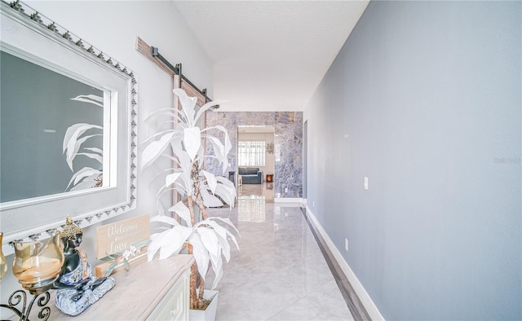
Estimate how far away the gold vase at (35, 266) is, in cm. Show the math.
Endpoints: (38, 239), (38, 293)
Physical span: about 15.7 cm
Apparent span = 293 - 239 = 54 px
Focal length: about 250 px
Distance = focal length * physical span / apparent span = 250 * 15.7 / 54 = 72.7 cm
